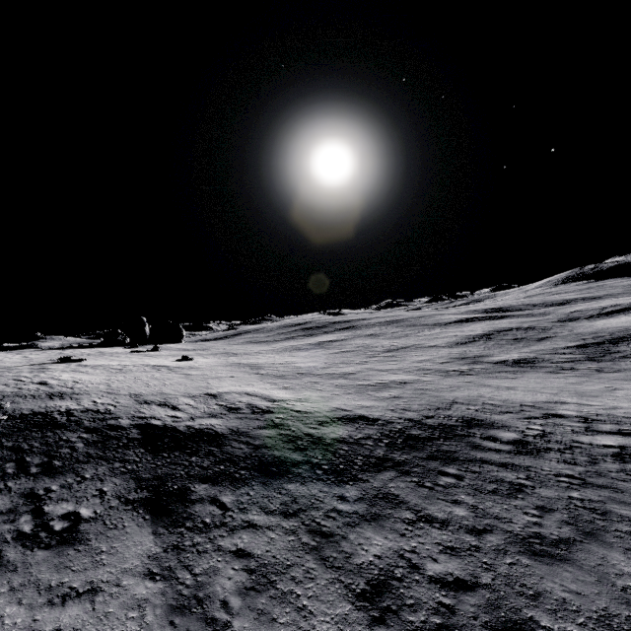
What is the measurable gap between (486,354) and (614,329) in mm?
15626

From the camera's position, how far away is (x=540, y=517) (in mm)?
9438

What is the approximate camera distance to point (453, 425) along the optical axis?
52.9 feet

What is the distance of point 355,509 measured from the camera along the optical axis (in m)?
10.5

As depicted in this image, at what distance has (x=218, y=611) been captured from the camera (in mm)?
7379

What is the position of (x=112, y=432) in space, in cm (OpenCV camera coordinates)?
(-1031, 594, 1605)

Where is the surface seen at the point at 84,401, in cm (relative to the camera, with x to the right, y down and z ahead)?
(-1424, 531, 1944)

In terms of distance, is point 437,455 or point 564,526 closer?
point 564,526

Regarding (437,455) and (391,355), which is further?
(391,355)

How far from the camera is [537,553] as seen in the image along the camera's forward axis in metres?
8.20

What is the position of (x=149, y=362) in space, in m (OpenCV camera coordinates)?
(-20.62, 5.81, 39.16)

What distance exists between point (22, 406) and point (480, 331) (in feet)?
164

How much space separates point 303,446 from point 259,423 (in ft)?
12.4

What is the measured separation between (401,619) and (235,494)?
22.1 ft

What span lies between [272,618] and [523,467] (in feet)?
33.0

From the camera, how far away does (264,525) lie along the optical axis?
32.9 ft

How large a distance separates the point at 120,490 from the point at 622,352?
3671 cm

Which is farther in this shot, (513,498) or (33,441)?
(33,441)

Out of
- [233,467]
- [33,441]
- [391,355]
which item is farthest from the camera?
[391,355]

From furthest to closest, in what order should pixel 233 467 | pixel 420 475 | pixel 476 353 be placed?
1. pixel 476 353
2. pixel 233 467
3. pixel 420 475

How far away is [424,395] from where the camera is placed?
68.6ft

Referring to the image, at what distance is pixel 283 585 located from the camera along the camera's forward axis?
7973 mm

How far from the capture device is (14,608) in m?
7.38
